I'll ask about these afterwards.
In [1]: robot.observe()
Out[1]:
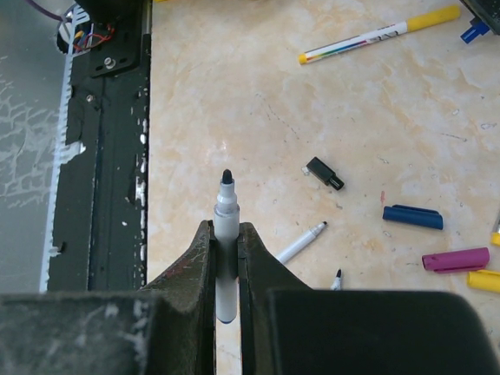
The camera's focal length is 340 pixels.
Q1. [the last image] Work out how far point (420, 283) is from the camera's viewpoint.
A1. 10.0 inches

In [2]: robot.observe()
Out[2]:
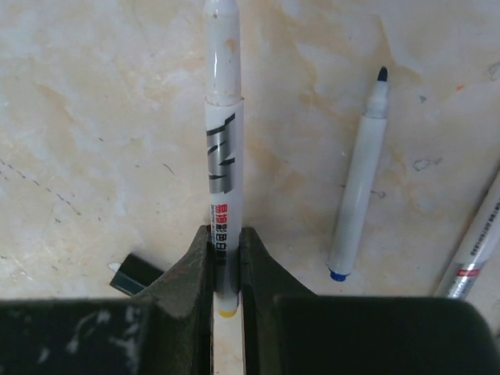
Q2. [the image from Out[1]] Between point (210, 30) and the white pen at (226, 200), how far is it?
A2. 13.0 inches

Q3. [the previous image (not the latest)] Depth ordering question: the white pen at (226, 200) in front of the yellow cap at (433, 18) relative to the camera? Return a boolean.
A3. True

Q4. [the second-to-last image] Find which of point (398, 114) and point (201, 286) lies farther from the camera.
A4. Point (398, 114)

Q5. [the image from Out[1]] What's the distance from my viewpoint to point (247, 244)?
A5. 4.5 inches

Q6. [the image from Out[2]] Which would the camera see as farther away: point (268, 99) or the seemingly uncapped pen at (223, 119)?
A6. Point (268, 99)

